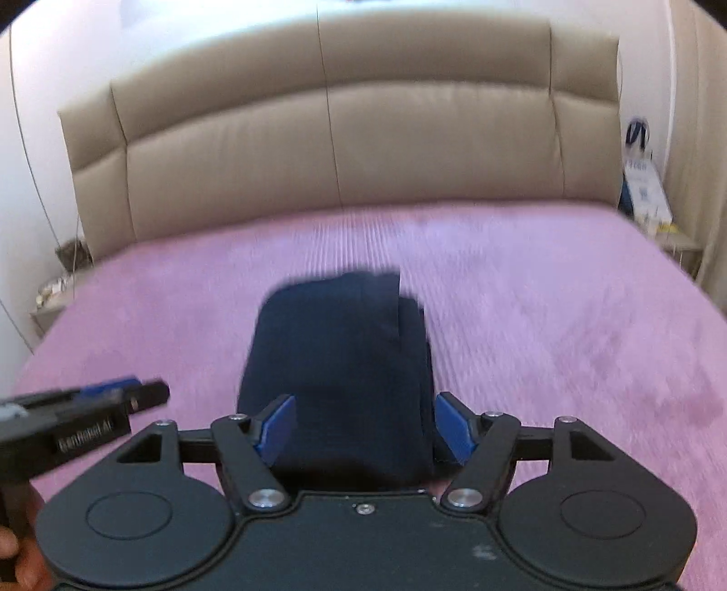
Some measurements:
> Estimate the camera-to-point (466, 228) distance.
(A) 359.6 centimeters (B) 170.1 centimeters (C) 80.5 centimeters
C
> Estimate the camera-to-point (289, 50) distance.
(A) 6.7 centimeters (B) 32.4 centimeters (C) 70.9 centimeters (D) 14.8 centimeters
C
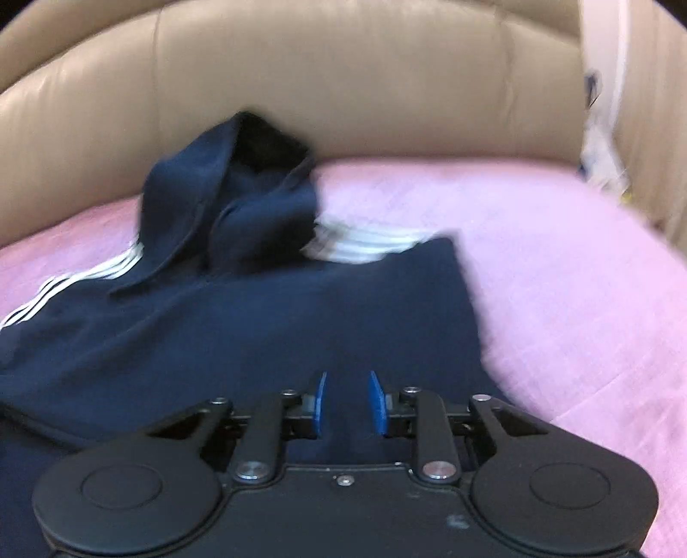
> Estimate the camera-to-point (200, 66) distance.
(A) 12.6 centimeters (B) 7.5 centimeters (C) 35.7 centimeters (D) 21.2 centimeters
C
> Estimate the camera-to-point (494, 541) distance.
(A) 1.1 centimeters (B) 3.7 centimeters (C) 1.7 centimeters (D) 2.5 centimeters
B
